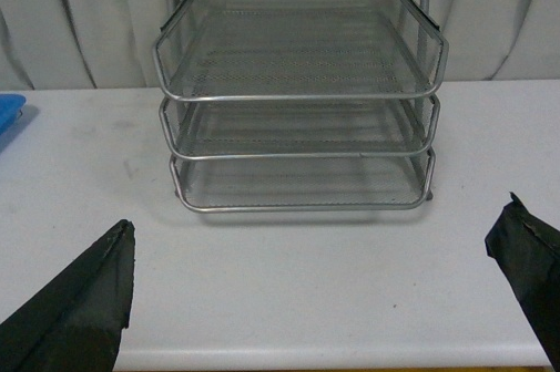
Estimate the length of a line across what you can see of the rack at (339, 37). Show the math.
Real size ≈ 25.7 cm
Edges: (158, 73), (444, 68)
Size in the image = √((444 - 158)² + (73 - 68)²) = 286 px
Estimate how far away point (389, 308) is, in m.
0.378
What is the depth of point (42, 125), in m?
0.667
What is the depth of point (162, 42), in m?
0.416
